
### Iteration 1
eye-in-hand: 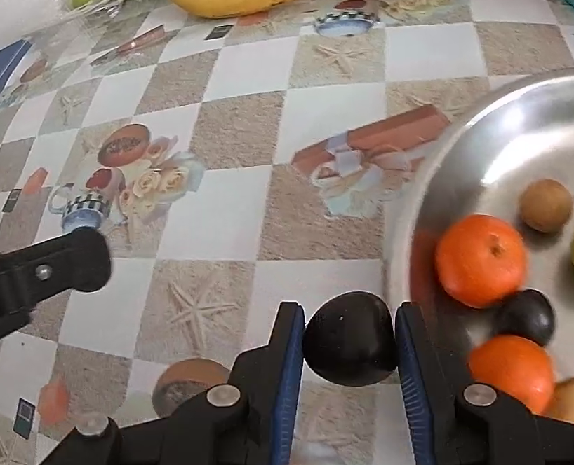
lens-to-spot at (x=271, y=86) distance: 287 mm

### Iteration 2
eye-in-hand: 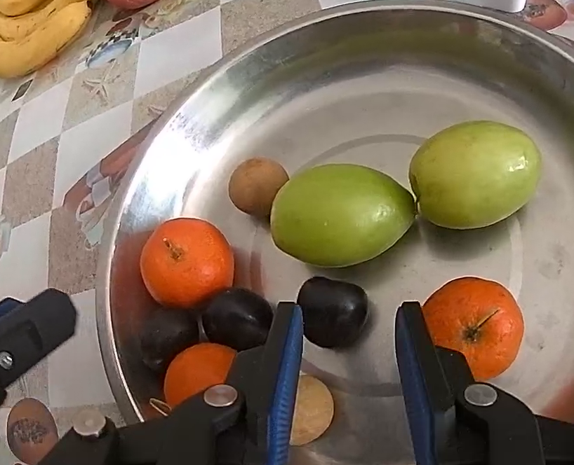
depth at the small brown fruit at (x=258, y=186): 179 mm
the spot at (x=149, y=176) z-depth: 194 mm
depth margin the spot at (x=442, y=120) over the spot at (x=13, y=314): 58 mm
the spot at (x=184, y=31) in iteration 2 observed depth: 273 mm
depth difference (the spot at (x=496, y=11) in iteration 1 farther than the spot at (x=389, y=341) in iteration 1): 153 mm
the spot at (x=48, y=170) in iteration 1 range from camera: 338 mm
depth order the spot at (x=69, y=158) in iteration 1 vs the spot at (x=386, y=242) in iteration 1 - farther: The spot at (x=69, y=158) in iteration 1
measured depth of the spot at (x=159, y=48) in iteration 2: 275 mm
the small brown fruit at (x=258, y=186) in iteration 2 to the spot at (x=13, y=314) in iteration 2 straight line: 110 mm
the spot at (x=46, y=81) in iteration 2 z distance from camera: 317 mm
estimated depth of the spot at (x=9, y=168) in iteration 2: 290 mm
